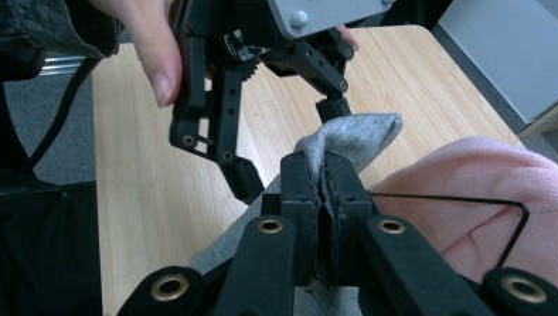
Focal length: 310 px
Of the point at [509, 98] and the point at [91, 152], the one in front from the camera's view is the point at [91, 152].
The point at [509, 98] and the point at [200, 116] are 162.4 centimeters apart.
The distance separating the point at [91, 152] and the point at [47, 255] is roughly 79.3 centimeters.
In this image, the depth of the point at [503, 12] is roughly 128.7 centimeters.
